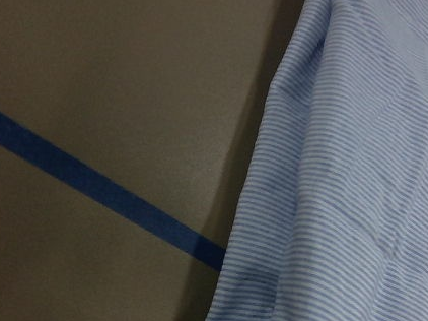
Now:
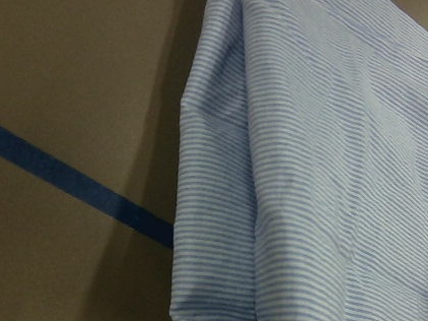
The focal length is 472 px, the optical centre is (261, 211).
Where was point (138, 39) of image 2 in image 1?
[213, 75]
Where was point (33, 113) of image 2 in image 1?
[117, 151]
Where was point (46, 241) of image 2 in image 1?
[127, 279]
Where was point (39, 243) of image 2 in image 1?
[121, 281]
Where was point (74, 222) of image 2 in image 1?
[154, 260]
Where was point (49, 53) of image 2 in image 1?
[132, 92]
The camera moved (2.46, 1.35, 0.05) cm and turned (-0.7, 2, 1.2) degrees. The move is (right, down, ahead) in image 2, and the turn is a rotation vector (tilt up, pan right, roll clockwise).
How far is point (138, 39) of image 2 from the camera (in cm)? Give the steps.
Same point in image 1: (213, 75)
Lens distortion: small
Corrected for the turn = (213, 75) rotated by (0.7, -2, -1.2) degrees = (193, 69)
Parallax in x = 193 - 138 = 55 px
Pixels from centre = 193 - 261 = -68 px
Depth = (focal length * move right - pixels from centre * move ahead) / parallax = (472 * 2.46 - (-68) * 0.05) / 55 = (1161.12 - (-3.4)) / 55 = 1164.52 / 55 = 21.2 cm
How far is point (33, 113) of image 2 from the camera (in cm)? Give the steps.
Same point in image 1: (117, 151)
Lens distortion: small
Corrected for the turn = (117, 151) rotated by (0.7, -2, -1.2) degrees = (97, 148)
Parallax in x = 97 - 33 = 64 px
Pixels from centre = 97 - 261 = -164 px
Depth = (focal length * move right - pixels from centre * move ahead) / parallax = (472 * 2.46 - (-164) * 0.05) / 64 = (1161.12 - (-8.2)) / 64 = 1169.32 / 64 = 18.3 cm
